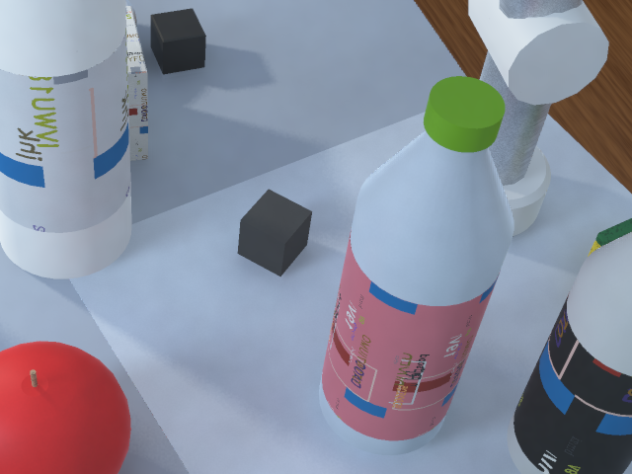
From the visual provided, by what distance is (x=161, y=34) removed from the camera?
72.1 centimetres

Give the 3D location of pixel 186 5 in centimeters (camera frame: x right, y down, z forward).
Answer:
(-9.3, -16.7, 79.0)

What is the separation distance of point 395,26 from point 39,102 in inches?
13.86

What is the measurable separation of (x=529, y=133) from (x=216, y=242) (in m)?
0.192

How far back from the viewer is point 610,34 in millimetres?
2000

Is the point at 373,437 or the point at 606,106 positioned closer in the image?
the point at 373,437

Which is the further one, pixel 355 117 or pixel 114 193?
pixel 355 117

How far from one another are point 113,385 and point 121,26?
0.169 meters

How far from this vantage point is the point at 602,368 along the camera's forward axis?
1.579 ft

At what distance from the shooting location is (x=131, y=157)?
26.83 inches

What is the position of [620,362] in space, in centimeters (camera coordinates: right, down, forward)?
(13.1, 5.4, 47.3)

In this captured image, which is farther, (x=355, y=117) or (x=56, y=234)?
(x=355, y=117)

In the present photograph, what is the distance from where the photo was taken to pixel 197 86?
0.736 meters

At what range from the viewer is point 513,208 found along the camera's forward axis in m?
0.649

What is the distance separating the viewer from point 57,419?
479 mm

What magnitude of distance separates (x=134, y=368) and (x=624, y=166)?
1.343 metres

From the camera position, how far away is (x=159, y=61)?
73.9cm
